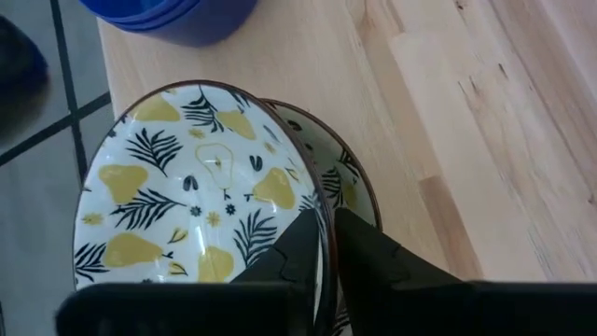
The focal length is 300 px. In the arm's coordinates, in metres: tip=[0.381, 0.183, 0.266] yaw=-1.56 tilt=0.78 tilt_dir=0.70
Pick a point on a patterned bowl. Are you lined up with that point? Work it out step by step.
Patterned bowl: pixel (201, 185)
Where the gripper would land if it went straight down: (432, 233)
Error right in the picture ≈ -0.062 m
Error up in the picture ≈ 0.019 m
Picture right, in the arm's axes = (cos(yaw), sin(yaw)) = (cos(-1.56), sin(-1.56)) = (0.011, -1.000)
Picture up, in the arm's axes = (-sin(yaw), cos(yaw)) = (1.000, 0.011)
Move = error right · picture right + error up · picture up = -0.062 · (0.011, -1.000) + 0.019 · (1.000, 0.011) = (0.018, 0.062) m
New position = tip + move = (0.381, 0.183) + (0.018, 0.062) = (0.399, 0.245) m
Distance to move = √(0.018² + 0.062²) = 0.065 m
Lined up (within 0.02 m)? 0.065 ≥ 0.02, so no
